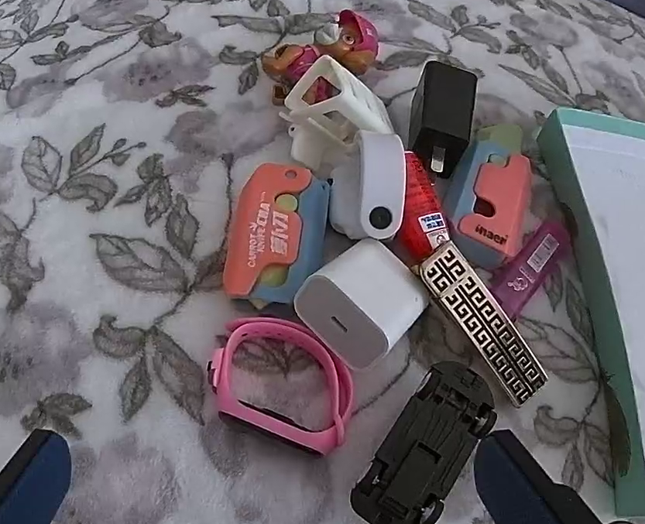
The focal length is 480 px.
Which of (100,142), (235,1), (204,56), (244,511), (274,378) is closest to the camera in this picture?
(244,511)

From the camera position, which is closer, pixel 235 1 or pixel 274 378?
pixel 274 378

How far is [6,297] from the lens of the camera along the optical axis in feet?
0.675

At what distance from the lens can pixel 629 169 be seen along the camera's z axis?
0.282 m

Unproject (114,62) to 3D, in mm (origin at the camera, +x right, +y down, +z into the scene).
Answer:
(-139, -141, 286)

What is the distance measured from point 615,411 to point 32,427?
282 mm

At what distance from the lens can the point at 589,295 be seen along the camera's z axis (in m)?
0.230

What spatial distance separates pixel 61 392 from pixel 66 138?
15.7cm

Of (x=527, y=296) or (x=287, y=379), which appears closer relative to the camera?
(x=287, y=379)

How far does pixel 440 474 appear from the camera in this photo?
166mm

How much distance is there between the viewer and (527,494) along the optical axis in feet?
0.276

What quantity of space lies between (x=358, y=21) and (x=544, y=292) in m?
0.189

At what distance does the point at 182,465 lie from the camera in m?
0.181

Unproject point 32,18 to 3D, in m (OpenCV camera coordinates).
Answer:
(-0.242, -0.219, 0.316)

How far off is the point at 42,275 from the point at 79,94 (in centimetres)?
13.3

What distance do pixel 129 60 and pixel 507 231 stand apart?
0.852ft

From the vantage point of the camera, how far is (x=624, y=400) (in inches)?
7.44

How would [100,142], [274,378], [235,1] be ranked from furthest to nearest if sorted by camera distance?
[235,1]
[100,142]
[274,378]

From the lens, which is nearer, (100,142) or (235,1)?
(100,142)

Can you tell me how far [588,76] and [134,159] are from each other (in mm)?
350

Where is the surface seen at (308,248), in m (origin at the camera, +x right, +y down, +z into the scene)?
(-0.006, -0.006, 0.214)

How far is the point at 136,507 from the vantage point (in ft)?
0.558

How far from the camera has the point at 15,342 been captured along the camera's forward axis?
196 millimetres
